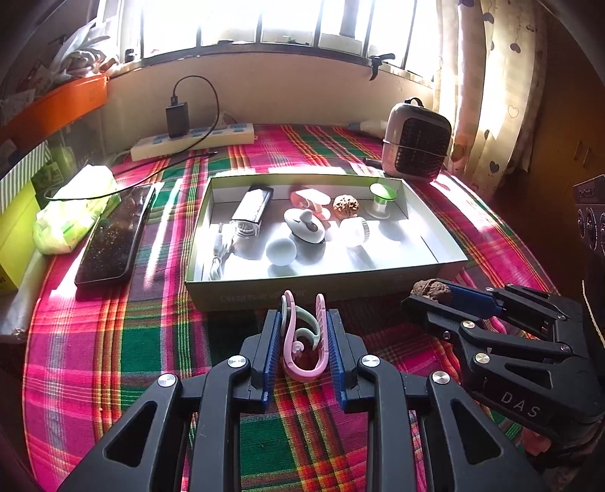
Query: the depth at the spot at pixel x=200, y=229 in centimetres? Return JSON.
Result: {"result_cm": 19}
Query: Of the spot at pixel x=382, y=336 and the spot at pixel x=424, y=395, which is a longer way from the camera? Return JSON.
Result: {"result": "spot at pixel x=382, y=336"}
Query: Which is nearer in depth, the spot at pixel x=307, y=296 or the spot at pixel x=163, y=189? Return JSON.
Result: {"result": "spot at pixel x=307, y=296"}
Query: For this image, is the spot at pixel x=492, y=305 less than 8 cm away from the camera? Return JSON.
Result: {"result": false}
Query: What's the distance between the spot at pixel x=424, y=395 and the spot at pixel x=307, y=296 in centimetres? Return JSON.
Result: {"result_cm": 11}
